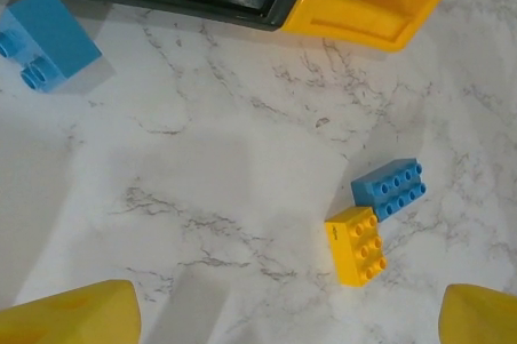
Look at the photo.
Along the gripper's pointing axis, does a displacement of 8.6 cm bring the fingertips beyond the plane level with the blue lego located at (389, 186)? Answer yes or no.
No
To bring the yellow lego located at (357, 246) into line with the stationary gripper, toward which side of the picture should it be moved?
left
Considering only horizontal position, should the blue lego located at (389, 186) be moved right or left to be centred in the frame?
left
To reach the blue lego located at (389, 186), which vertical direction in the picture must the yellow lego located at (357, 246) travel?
up
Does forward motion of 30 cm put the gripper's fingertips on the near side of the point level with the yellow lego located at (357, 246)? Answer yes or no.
No
